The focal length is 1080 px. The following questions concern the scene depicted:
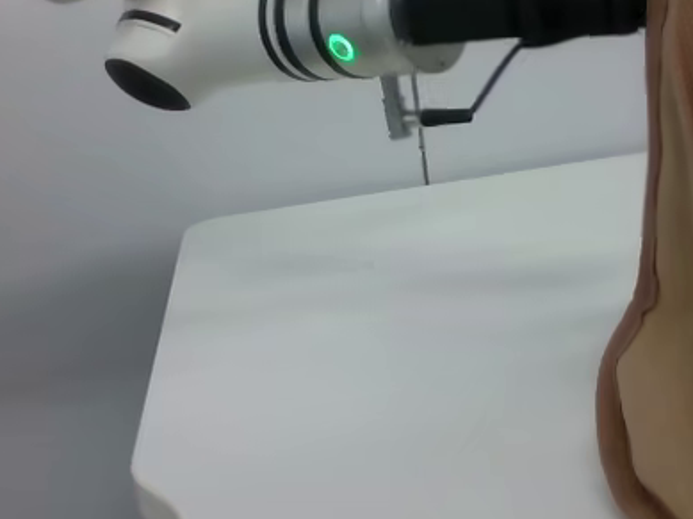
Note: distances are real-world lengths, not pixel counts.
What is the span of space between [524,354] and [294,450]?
126mm

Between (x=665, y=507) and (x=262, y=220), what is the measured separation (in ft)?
1.662

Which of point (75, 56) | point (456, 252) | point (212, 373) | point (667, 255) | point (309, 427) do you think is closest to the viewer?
point (667, 255)

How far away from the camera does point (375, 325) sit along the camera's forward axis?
0.585 m

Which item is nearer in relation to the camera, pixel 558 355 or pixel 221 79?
pixel 558 355

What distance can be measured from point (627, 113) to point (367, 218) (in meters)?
0.235

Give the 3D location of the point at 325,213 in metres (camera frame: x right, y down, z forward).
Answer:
(-0.016, -0.035, 0.813)

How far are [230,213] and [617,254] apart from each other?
0.343m

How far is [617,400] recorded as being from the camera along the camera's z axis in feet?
1.239

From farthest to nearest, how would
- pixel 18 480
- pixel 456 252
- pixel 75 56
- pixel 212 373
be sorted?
pixel 18 480 > pixel 75 56 > pixel 456 252 > pixel 212 373

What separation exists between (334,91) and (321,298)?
25.0 cm

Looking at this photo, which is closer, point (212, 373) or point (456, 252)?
point (212, 373)

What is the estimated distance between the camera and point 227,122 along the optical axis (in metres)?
0.840

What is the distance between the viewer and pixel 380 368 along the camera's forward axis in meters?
0.531

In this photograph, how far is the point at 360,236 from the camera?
740 mm

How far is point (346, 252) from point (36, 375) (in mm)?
329

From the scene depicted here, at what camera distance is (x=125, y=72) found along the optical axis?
589mm

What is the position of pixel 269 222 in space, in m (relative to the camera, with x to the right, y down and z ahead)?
(-0.057, -0.028, 0.809)

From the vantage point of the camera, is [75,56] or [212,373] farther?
[75,56]

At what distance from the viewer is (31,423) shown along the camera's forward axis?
0.912m

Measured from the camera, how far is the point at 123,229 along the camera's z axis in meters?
0.865

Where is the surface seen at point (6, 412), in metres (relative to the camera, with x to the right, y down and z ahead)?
(-0.276, 0.124, 0.909)

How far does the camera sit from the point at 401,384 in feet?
1.673
